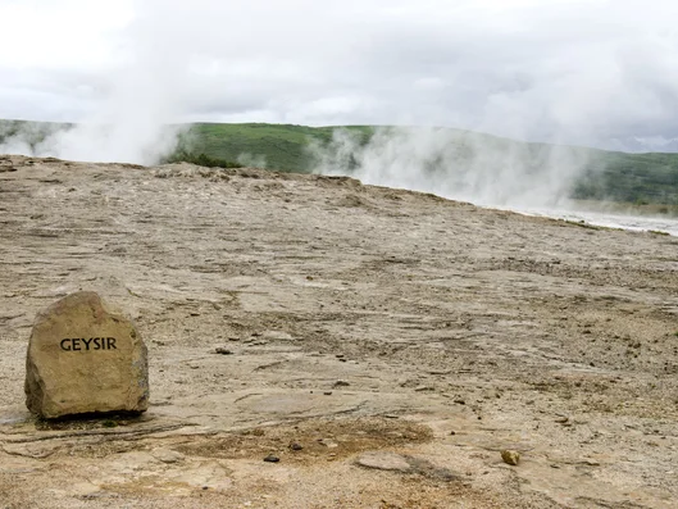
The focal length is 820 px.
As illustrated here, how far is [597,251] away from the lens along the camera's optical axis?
19.8 m

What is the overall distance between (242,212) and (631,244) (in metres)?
10.1

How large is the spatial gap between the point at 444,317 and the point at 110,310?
21.3ft

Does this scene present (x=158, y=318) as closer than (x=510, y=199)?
Yes

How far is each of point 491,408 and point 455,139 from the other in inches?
2280

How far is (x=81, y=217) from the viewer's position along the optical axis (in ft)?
60.9

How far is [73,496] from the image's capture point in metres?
5.43

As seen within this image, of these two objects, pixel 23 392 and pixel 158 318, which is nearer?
pixel 23 392

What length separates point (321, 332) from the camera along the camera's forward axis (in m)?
11.4

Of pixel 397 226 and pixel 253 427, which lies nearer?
pixel 253 427

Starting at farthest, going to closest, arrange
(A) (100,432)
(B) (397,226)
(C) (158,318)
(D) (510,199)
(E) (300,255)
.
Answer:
(D) (510,199), (B) (397,226), (E) (300,255), (C) (158,318), (A) (100,432)

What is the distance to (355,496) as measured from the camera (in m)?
5.56

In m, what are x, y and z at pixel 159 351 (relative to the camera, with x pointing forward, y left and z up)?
(10.14, 2.22, -1.21)

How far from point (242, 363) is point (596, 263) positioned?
10.9 meters

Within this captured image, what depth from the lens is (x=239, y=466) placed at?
609 centimetres

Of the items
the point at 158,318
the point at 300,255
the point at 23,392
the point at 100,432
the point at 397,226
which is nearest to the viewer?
the point at 100,432

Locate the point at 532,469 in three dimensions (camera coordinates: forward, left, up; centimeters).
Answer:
(617, -145, -161)

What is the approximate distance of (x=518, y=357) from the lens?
34.4ft

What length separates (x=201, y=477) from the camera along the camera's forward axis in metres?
5.85

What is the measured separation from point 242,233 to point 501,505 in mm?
13489

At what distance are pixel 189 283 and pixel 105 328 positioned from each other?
6847 millimetres

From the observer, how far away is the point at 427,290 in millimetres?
14373

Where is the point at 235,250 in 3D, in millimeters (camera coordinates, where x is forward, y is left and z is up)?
(16801, 2128, 79)
